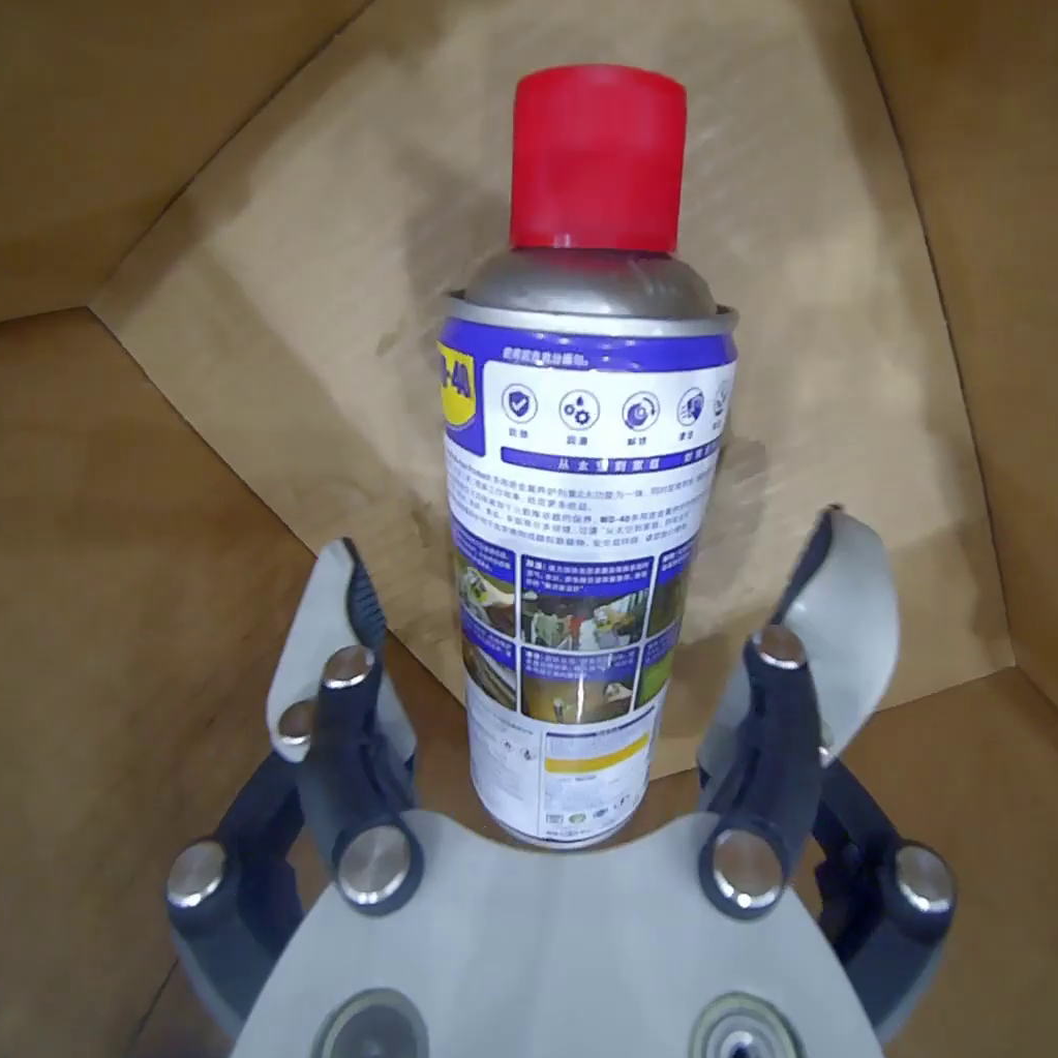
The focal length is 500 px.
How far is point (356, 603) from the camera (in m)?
0.101
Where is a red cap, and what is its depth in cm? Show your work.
Position in the image: (597, 134)
Edge pixels: (595, 247), (602, 65)
Span in the image = √((602 - 595)² + (247 - 65)²) = 182 px
Actual span ≈ 2.8 cm
Depth = focal length · actual span / span in the image = 500 · 2.8 / 182 = 7.7 cm
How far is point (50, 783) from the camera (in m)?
0.094
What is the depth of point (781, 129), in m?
0.113
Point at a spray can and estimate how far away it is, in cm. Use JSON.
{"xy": [587, 354], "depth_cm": 7.0}
